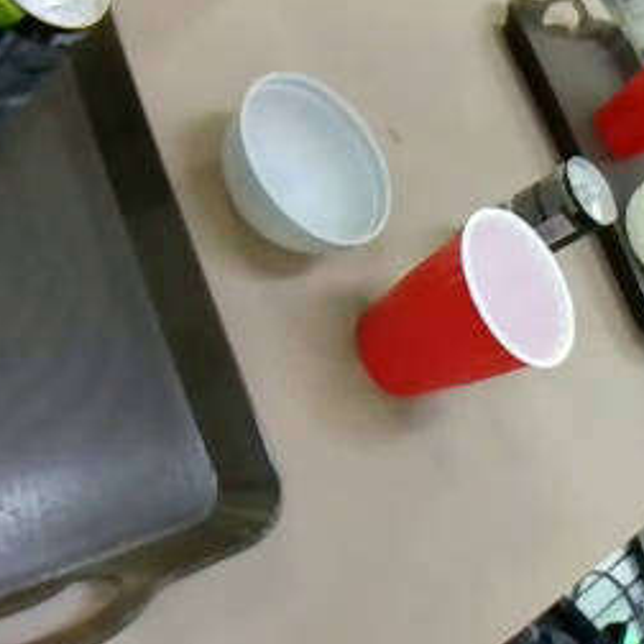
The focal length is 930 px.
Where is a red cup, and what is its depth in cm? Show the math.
Position in the image: (484, 310)
Opposite edges: (358, 321), (563, 278)
Size in pixels = √((563 - 358)² + (321 - 278)²) = 209 px
Actual size ≈ 12.7 cm
Depth = focal length · actual size / size in pixels = 930 · 12.7 / 209 = 56.5 cm
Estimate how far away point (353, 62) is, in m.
0.681
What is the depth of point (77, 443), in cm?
39.3
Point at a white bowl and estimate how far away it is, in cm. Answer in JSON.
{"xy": [307, 180], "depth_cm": 57.3}
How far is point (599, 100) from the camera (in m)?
1.013
